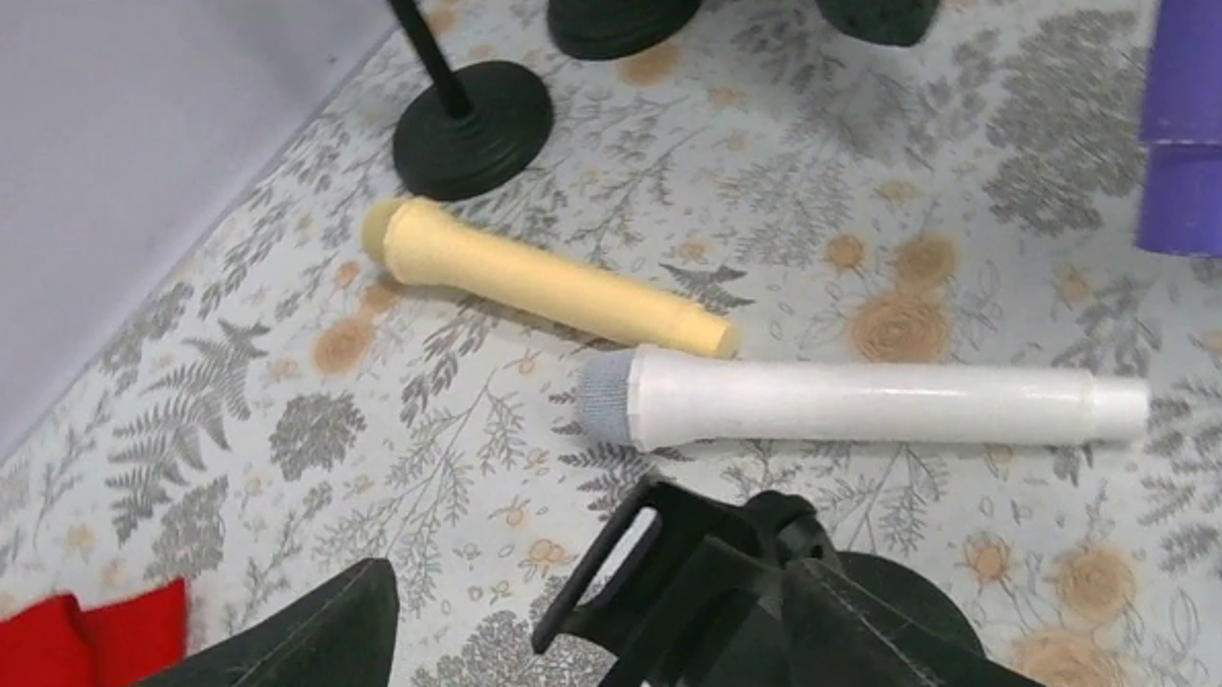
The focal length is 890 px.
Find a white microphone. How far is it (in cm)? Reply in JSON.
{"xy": [665, 396], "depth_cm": 38.7}
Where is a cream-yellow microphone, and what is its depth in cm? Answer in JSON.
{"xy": [431, 251], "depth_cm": 48.4}
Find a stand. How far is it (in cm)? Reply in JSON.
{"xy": [624, 1], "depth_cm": 57.2}
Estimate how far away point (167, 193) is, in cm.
61.8
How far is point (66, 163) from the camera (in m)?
0.559
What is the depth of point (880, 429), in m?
0.371
